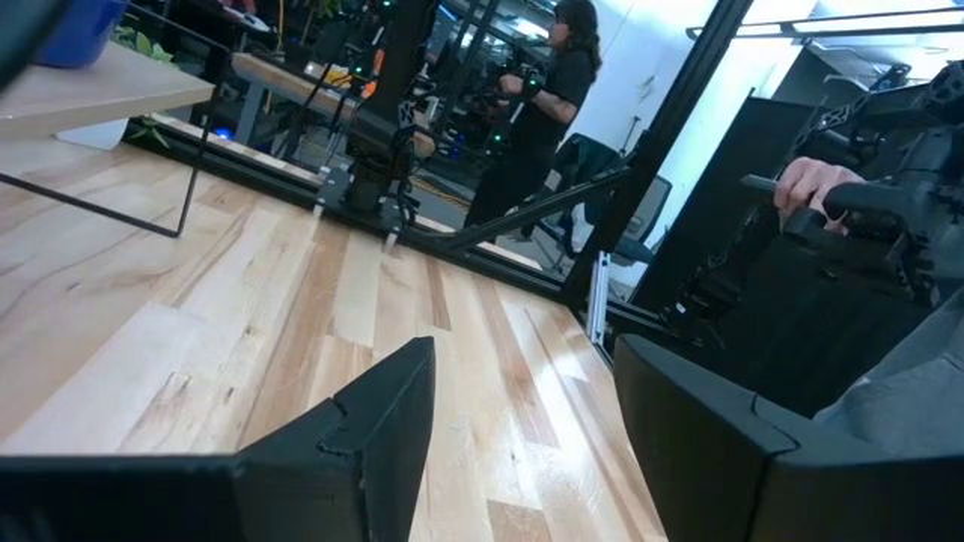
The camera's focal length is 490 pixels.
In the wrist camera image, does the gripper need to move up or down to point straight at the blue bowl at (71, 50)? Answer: Up.
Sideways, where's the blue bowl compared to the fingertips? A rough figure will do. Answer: 25 cm to the left.
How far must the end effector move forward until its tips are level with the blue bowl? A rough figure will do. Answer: About 21 cm.
